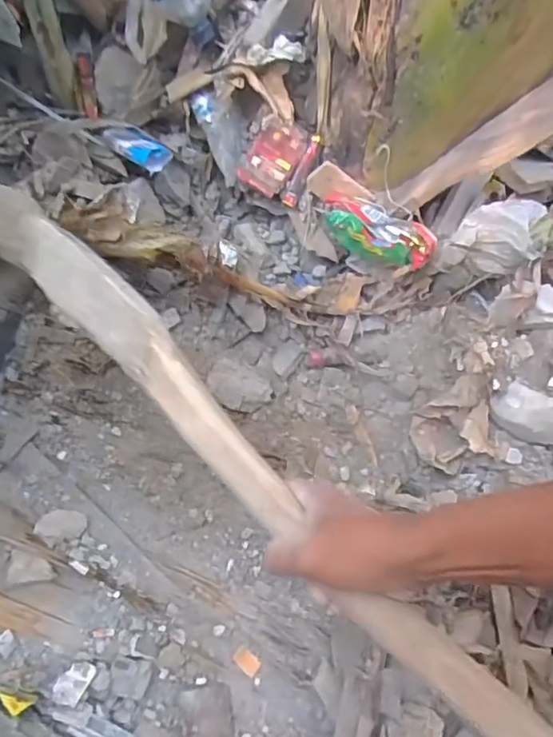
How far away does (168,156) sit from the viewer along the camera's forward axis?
0.857 meters

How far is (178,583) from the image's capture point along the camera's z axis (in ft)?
2.720

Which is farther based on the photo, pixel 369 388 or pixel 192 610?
pixel 369 388

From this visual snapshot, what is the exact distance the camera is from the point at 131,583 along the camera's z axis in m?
0.798

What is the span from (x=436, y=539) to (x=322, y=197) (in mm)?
675

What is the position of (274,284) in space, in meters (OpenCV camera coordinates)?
(-0.003, -0.136, 0.939)

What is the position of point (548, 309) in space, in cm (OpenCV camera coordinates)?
(39.4, -8.5, 84.4)

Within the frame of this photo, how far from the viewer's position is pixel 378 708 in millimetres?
752

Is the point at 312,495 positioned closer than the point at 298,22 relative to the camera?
Yes

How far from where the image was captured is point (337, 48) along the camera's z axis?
30.07 inches

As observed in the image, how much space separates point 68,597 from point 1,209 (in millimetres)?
507

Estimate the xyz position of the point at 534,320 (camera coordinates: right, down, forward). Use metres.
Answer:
(0.378, -0.070, 0.855)

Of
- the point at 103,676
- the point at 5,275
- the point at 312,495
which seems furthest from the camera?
the point at 103,676

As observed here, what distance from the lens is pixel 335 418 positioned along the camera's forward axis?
0.931 meters

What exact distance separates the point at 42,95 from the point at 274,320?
0.480 metres

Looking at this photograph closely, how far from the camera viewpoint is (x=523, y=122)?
0.730 m

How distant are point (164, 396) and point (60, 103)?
60.8cm

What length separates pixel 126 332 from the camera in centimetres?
48.1

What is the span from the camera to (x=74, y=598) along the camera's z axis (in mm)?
769

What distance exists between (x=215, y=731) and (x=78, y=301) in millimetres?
578

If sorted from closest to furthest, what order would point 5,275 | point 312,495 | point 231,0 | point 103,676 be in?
1. point 312,495
2. point 5,275
3. point 103,676
4. point 231,0

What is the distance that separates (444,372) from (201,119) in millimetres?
537
